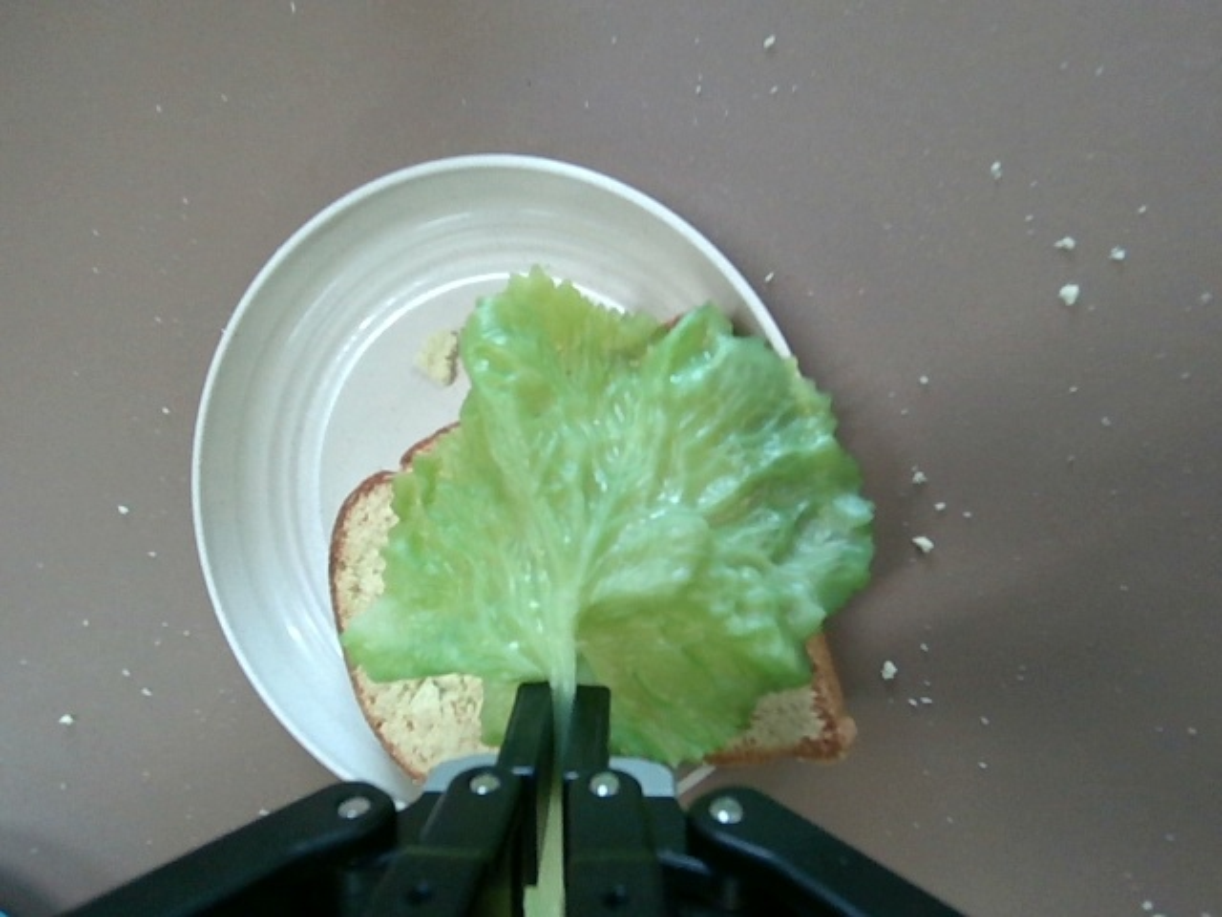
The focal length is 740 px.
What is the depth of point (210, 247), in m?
0.27
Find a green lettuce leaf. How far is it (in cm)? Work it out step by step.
Pixel: (638, 516)
Edge pixels: (435, 448), (822, 622)
Size in pixels = √((822 − 435)² + (622 − 448)²) = 424 px
Actual size ≈ 8.5 cm
Depth = focal length × actual size / size in pixels = 740 × 8.5 / 424 = 14.8 cm
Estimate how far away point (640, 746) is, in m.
0.15
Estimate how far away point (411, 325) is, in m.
0.24
